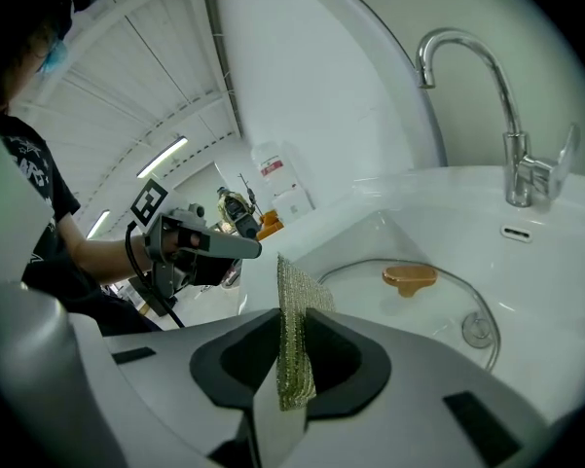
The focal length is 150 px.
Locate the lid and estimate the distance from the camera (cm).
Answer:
[410, 276], 15.6 cm

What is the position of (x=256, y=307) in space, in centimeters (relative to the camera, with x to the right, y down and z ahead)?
(-5.6, 11.4, 20.9)

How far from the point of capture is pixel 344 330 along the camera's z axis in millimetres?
70

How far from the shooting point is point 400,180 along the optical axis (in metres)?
0.35

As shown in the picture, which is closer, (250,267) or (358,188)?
(250,267)

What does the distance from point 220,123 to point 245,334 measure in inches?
164.06

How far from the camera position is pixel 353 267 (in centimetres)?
32.3

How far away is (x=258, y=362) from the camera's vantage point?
7.5cm

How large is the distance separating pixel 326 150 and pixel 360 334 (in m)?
0.78

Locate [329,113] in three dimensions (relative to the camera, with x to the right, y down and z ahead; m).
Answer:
(0.147, -0.486, 0.488)

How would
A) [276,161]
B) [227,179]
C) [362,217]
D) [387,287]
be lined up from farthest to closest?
[227,179] > [276,161] > [362,217] > [387,287]

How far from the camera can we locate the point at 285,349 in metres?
0.10

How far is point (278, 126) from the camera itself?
1.05m

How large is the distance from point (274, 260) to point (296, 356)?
0.27m

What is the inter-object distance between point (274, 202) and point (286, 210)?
15.4 cm

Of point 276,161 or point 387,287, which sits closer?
point 387,287

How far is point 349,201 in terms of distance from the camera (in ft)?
1.67

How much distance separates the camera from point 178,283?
0.17 m
